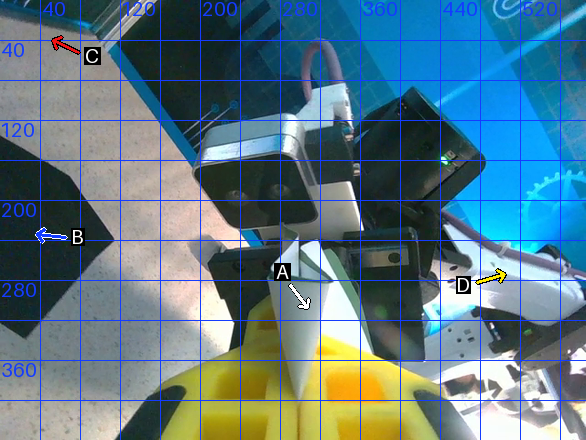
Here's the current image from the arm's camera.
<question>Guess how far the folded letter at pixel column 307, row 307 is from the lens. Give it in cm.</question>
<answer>6.5cm.</answer>
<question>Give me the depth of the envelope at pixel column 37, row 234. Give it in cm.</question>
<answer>The depth is 38.2cm.</answer>
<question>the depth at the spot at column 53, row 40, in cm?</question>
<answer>The camera is 57.3cm from the spot at column 53, row 40.</answer>
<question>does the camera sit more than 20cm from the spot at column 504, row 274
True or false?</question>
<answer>True.</answer>
